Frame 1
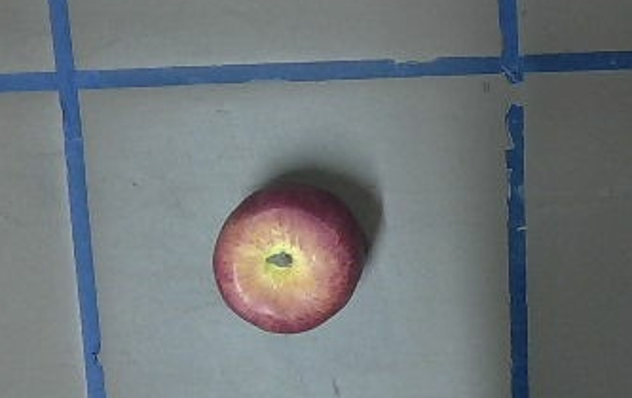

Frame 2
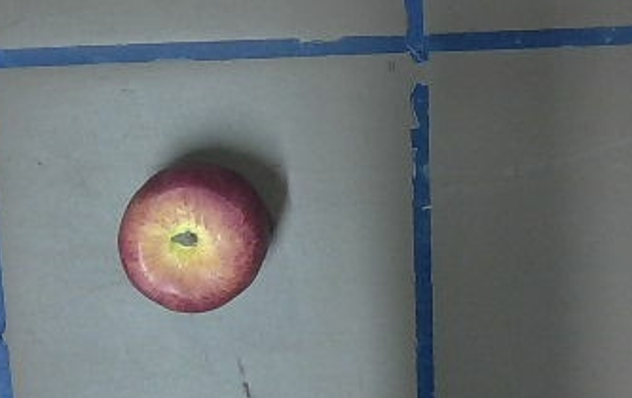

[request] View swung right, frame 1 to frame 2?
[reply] Yes
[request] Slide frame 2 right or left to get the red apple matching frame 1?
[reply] Right
